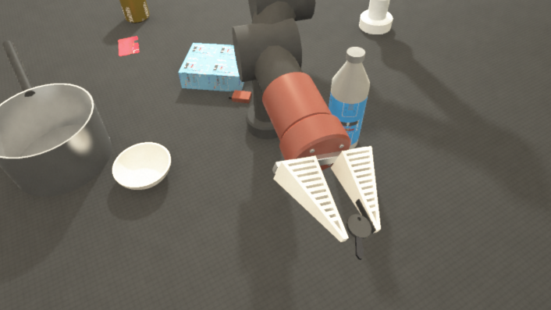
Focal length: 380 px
the bottle seen at (350, 94) vs the card seen at (128, 46), which is further away
the card
Is the box seen at (211, 68) less than 53 centimeters out from the lens? (Y/N)
N
which one closer to camera, point (289, 158) or point (417, 268)?
point (289, 158)
I need to know which of point (55, 147) and point (103, 8) is farther from the camera.
point (103, 8)
what's the real distance the card seen at (128, 46) to the box seen at (211, 68)
31.6 centimeters
